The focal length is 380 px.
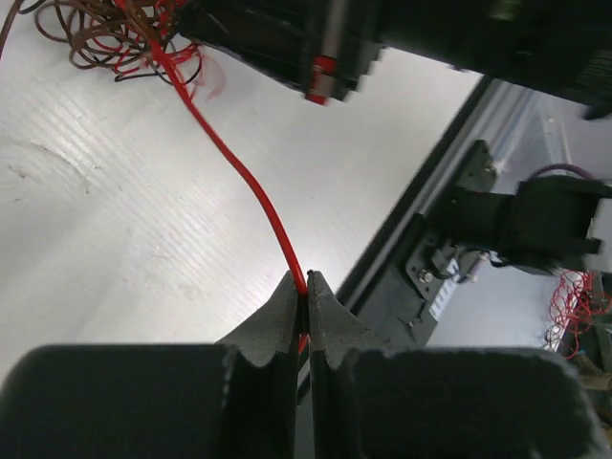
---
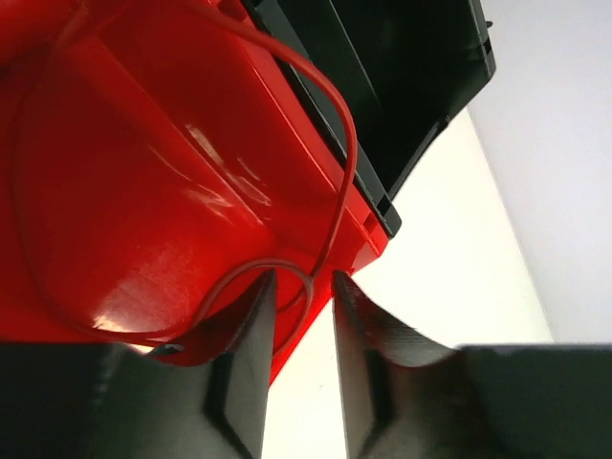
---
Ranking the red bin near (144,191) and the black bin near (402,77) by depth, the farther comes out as the black bin.
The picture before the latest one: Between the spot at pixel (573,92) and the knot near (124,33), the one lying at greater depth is the knot near (124,33).
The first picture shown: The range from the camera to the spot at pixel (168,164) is 23.0cm.
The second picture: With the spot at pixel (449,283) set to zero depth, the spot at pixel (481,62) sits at -16.5cm.
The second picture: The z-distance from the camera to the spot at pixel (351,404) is 8.2cm.
